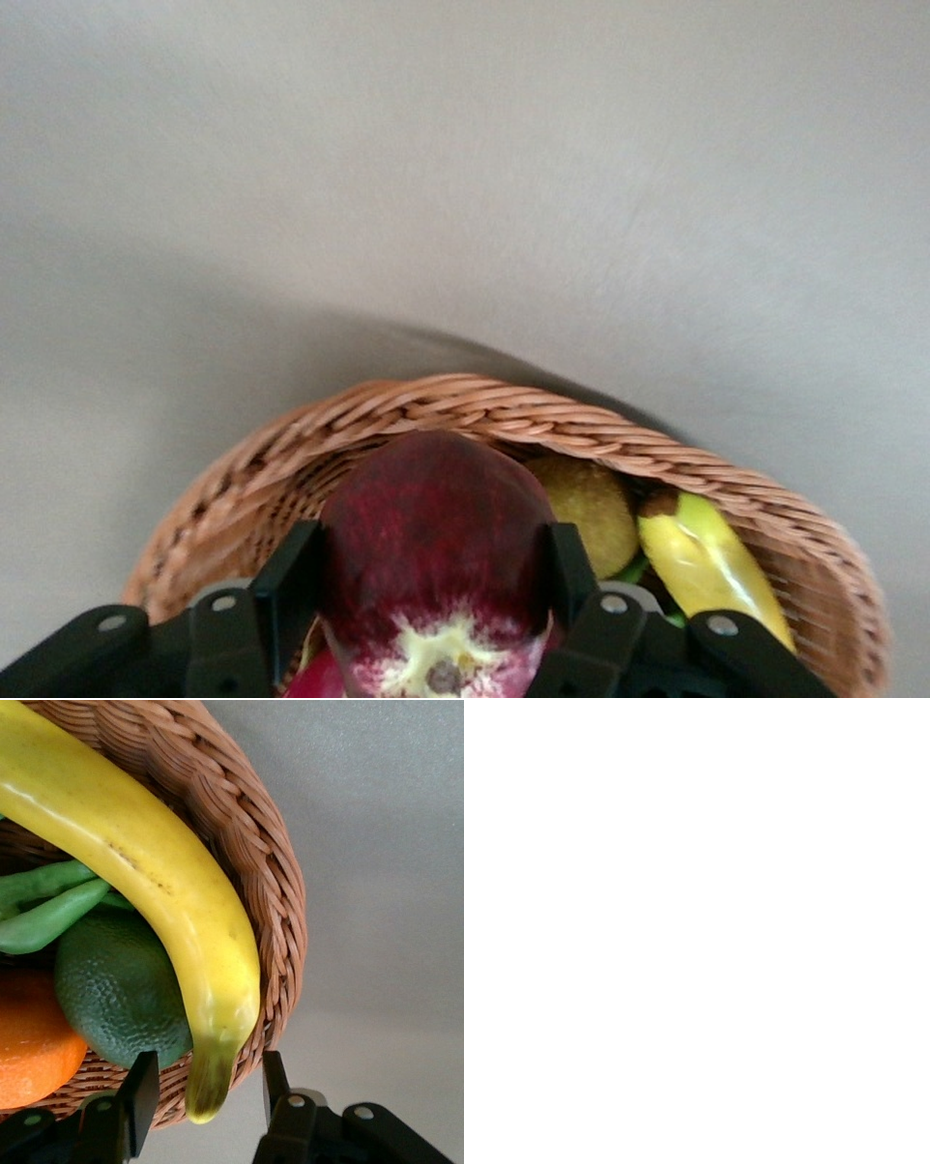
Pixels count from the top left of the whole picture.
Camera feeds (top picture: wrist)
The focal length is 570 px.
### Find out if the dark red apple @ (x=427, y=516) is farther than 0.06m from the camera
yes

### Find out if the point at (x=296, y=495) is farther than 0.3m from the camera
no

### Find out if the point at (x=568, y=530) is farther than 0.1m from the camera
yes

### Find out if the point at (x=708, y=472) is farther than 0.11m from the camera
yes

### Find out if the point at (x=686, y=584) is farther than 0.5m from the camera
no

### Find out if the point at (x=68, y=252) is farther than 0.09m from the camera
yes

